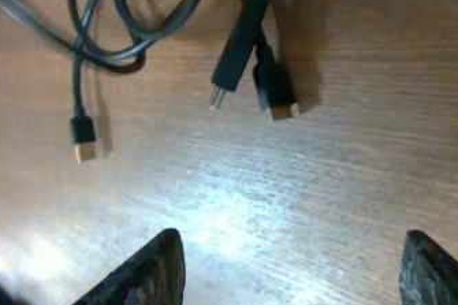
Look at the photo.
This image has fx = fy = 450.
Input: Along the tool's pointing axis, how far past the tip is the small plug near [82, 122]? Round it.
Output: 0.21 m
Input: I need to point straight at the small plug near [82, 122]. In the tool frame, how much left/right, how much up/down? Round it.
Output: 0.16 m left; 0.08 m down
